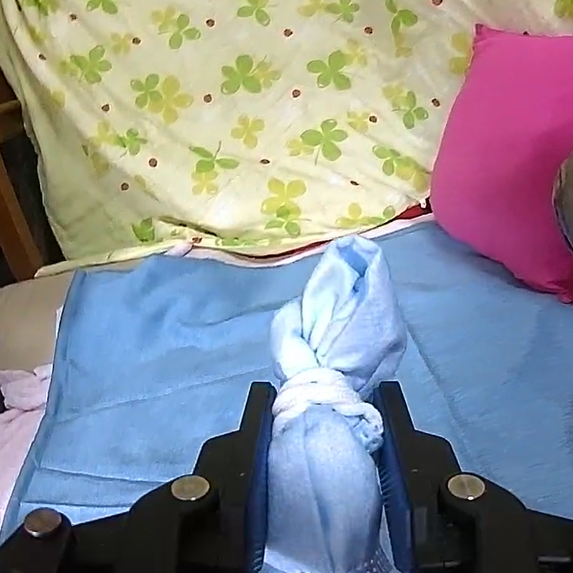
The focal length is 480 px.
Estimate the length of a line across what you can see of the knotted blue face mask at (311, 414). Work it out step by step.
Actual size ≈ 2.4 cm
Endpoints: (270, 413), (381, 418)
Apparent size = √((381 - 270)² + (418 - 413)²) = 111 px
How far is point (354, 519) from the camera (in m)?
0.085
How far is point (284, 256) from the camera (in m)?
0.891
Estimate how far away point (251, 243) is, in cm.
92.6
